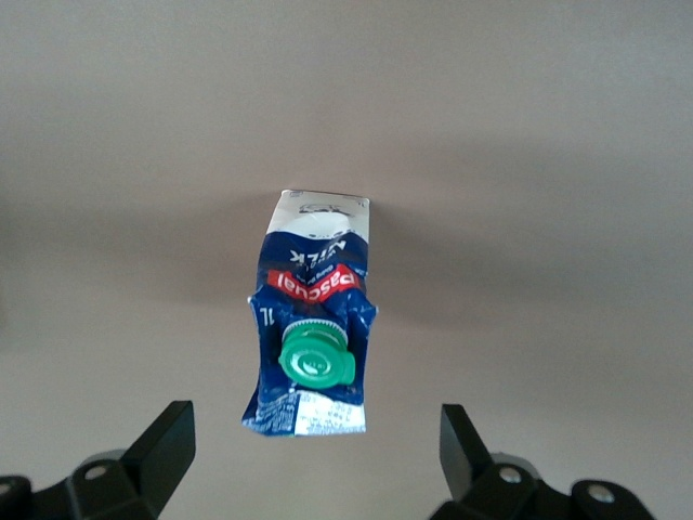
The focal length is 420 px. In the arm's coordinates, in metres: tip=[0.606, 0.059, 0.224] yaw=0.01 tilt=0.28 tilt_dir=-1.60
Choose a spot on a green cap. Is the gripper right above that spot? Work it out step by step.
Green cap: at (316, 360)
Spot straight below the gripper: (325, 363)
Offset right in the image ≈ -0.005 m
Offset up in the image ≈ 0.001 m
Image right, in the arm's axes = (cos(yaw), sin(yaw)) = (cos(0.01), sin(0.01)) = (1.000, 0.010)
Image up, in the arm's axes = (-sin(yaw), cos(yaw)) = (-0.010, 1.000)
Move = offset right * image right + offset up * image up = -0.005 * (1.000, 0.010) + 0.001 * (-0.010, 1.000) = (-0.005, 0.001) m
Goal = tip + move = (0.606, 0.059) + (-0.005, 0.001) = (0.601, 0.060) m
Distance to move = sqrt((-0.005)^2 + 0.001^2) = 0.005 m
Lined up (within 0.02 m)? 0.005 < 0.02, so yes
